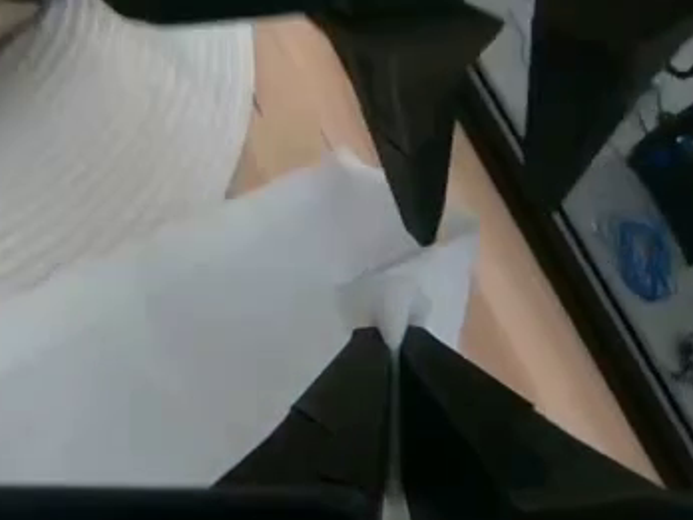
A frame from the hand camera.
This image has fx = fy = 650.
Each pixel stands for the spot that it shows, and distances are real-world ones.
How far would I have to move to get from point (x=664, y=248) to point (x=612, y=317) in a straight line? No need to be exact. 2.07 m
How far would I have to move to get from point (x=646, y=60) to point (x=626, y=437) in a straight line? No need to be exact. 0.22 m
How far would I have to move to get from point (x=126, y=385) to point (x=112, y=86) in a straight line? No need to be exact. 0.11 m
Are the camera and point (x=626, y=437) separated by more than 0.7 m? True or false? False
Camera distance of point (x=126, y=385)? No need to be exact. 0.19 m
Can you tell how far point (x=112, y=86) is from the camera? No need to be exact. 0.23 m
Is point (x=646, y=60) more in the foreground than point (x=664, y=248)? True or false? True
